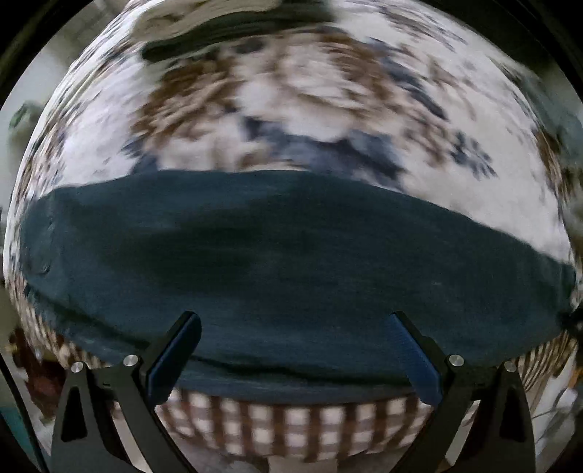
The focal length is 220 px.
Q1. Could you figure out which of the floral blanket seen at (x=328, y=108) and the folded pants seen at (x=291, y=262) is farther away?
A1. floral blanket

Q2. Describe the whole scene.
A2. A dark navy garment, apparently folded pants, lies stretched across a patterned cloth with blurry floral shapes and a brown checked area. Part of a greenish-grey item is visible at the top edge. Black gripper parts reach in from the bottom and sides.

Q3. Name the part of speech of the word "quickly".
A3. "Quickly" is an adverb.

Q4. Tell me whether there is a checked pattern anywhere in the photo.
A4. Yes, a brown and white checked pattern shows near the bottom of the photo.

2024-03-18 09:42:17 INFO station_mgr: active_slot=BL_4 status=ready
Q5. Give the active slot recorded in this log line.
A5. The active slot is BL_4.

